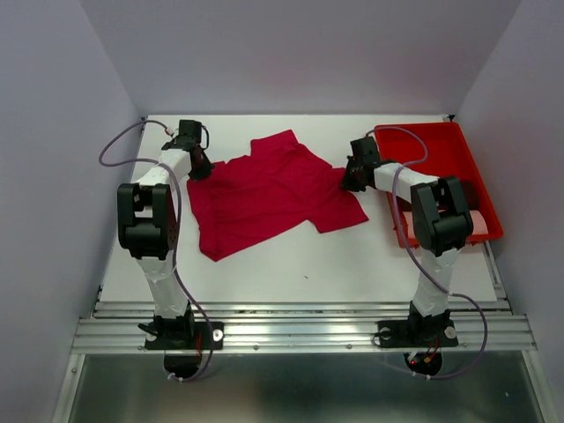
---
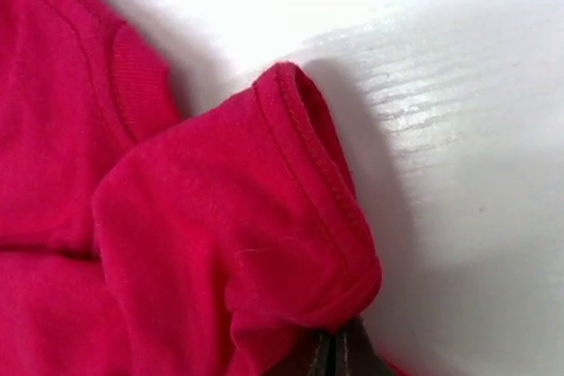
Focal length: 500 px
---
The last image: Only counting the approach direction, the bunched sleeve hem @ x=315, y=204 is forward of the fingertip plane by 0.4 inches.
